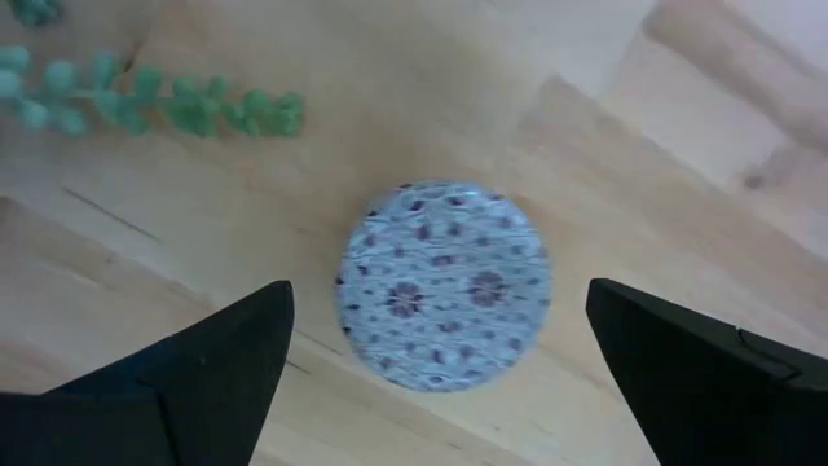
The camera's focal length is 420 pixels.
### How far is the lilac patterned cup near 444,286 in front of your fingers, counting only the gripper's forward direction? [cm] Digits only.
0.5

